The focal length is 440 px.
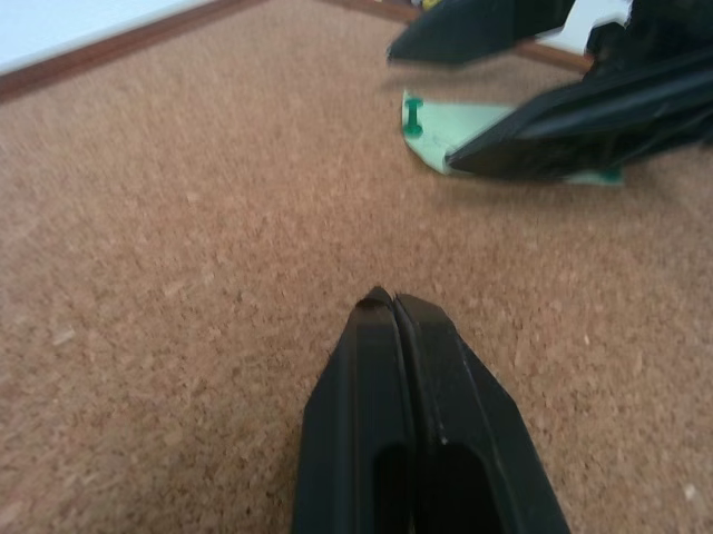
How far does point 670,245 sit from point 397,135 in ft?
0.314

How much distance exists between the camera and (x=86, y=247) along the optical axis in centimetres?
11.6

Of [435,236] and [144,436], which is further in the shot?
[435,236]

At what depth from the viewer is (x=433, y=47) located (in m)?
0.174

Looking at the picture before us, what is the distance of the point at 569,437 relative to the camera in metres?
0.090

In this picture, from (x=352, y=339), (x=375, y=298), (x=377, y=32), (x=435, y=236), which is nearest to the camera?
(x=352, y=339)

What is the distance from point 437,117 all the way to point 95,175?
0.122 m

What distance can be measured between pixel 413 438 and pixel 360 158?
109 mm

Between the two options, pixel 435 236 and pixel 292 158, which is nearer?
pixel 435 236

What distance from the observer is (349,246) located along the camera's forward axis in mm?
122

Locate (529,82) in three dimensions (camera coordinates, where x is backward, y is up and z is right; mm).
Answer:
(-200, 86, 80)

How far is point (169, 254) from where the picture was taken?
116mm

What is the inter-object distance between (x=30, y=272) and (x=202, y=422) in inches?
2.48

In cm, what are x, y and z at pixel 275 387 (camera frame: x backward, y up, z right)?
(-9.3, -2.5, -1.7)

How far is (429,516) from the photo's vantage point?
2.41 inches

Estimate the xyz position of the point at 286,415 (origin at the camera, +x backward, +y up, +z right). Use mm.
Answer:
(-89, -29, -14)

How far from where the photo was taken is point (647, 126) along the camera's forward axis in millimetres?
113

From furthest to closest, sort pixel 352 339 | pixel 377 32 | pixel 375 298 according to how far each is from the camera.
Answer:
pixel 377 32
pixel 375 298
pixel 352 339

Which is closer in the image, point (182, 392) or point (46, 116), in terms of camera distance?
point (182, 392)

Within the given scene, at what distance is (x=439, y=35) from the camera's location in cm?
17.2

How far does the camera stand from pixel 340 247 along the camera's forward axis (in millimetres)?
122

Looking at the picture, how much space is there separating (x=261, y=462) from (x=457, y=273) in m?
0.068

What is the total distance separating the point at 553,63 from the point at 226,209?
18.1cm
